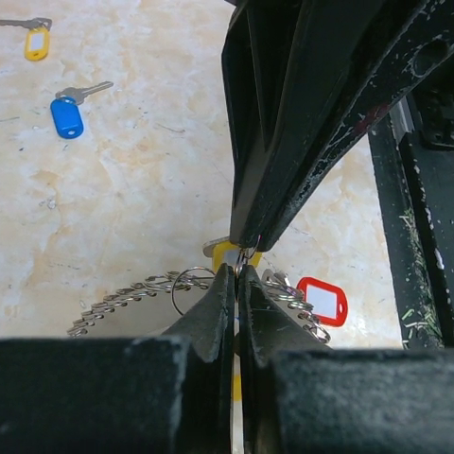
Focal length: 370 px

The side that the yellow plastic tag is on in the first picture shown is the left.
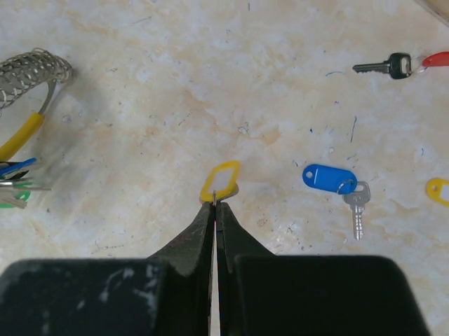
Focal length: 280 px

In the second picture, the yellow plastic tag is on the right.
